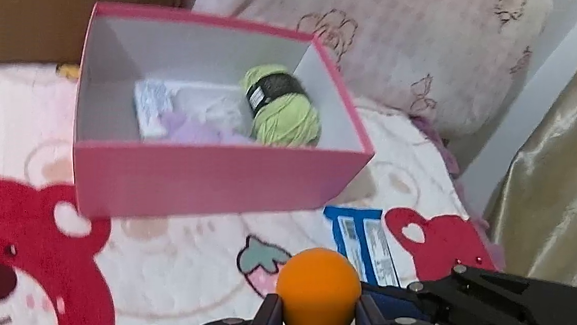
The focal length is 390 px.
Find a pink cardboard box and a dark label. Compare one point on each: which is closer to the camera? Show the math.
Pink cardboard box: at (124, 176), depth ≈ 29.2 cm
Dark label: at (273, 86), depth ≈ 44.4 cm
Comparison: 29.2 < 44.4
Answer: pink cardboard box
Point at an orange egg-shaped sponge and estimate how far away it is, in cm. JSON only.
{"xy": [318, 287], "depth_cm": 15.4}
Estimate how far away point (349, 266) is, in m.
0.163
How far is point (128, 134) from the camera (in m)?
0.392
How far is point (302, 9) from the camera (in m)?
0.476
